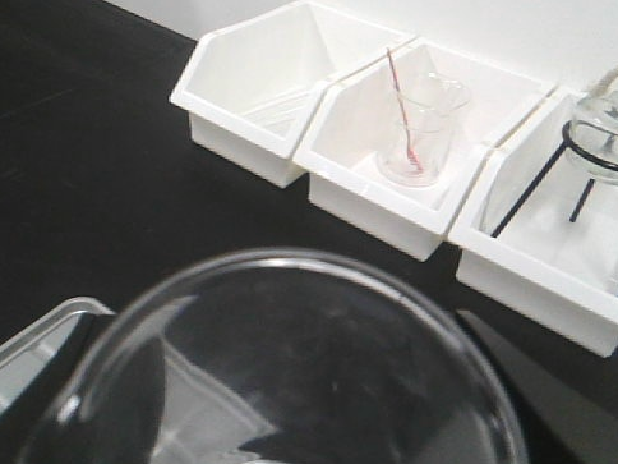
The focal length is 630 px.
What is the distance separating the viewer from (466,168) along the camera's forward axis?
0.522 m

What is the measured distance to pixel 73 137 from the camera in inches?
25.91

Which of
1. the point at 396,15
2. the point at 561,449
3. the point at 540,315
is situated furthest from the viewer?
the point at 396,15

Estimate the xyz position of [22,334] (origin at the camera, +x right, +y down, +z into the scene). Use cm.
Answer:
(-20.0, 7.1, 44.1)

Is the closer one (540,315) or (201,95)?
(540,315)

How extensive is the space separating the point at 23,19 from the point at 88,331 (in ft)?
3.000

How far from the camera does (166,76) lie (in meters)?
0.790

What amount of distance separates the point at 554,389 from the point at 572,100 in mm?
601

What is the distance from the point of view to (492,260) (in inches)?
19.87

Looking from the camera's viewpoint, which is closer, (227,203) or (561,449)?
(561,449)

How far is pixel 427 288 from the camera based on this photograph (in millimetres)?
548

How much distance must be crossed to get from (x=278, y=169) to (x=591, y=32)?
32.1cm

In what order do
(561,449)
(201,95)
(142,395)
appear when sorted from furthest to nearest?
(201,95) > (142,395) > (561,449)

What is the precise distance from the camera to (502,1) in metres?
0.633

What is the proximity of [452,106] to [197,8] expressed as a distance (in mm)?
418

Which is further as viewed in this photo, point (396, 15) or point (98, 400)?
point (396, 15)

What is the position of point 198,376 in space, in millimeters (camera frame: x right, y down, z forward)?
(-19, 25, 110)

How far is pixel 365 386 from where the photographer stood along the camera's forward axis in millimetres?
112

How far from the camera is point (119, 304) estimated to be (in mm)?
488

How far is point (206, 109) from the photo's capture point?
61.3cm

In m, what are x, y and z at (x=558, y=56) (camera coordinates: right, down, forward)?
(0.245, -0.173, 0.629)

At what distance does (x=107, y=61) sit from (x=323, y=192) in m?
0.390

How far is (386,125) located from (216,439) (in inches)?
22.47
